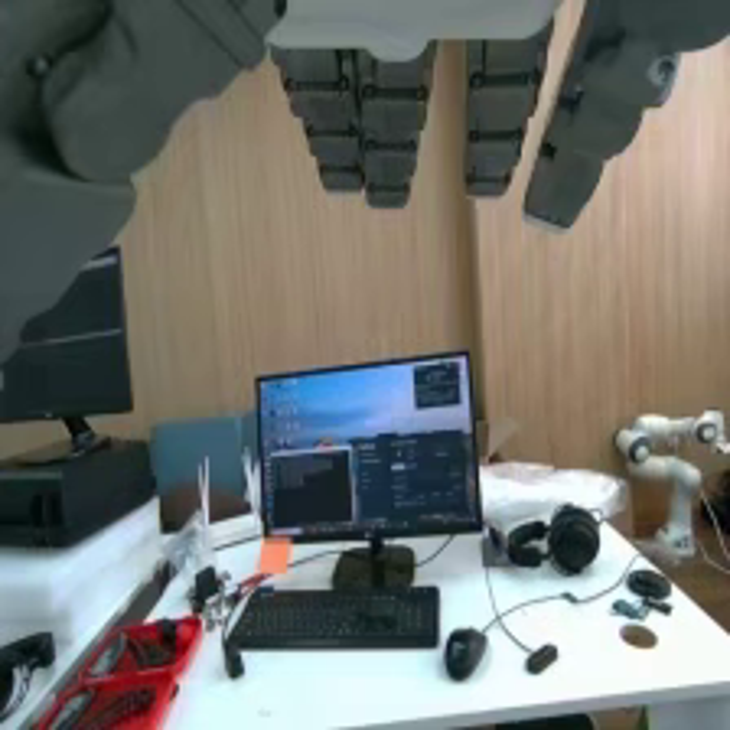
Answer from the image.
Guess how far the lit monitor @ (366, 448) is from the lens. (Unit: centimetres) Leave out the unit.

107.8

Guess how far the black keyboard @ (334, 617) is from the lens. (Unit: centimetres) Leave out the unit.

93.9

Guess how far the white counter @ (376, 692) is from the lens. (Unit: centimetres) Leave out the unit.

76.3

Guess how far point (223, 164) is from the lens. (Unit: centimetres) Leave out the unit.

265.4

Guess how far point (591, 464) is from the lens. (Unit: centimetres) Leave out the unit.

255.6

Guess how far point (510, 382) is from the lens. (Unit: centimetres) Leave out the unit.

251.6

